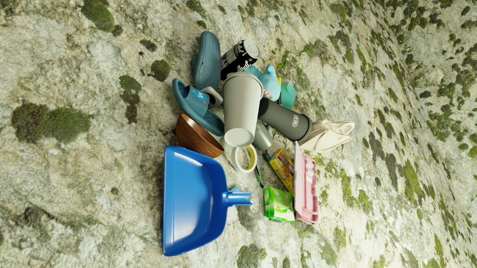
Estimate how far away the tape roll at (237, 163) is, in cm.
102.1
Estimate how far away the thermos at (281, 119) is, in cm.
116.9
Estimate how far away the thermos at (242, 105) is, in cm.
100.8
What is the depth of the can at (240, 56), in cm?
109.2
